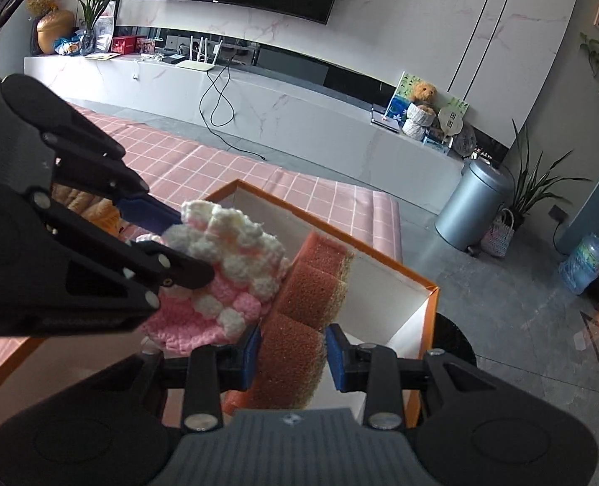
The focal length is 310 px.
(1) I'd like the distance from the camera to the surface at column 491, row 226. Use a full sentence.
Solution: The surface at column 491, row 226 sits 136.4 centimeters from the camera.
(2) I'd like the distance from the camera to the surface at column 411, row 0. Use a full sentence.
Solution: The surface at column 411, row 0 sits 114.2 centimeters from the camera.
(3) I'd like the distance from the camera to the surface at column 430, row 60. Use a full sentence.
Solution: The surface at column 430, row 60 sits 131.3 centimeters from the camera.
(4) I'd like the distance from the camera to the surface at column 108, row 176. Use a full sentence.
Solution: The surface at column 108, row 176 sits 14.2 centimeters from the camera.
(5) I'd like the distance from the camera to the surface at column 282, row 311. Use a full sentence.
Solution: The surface at column 282, row 311 sits 14.2 centimeters from the camera.
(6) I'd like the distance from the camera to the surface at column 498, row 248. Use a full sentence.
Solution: The surface at column 498, row 248 sits 140.2 centimeters from the camera.
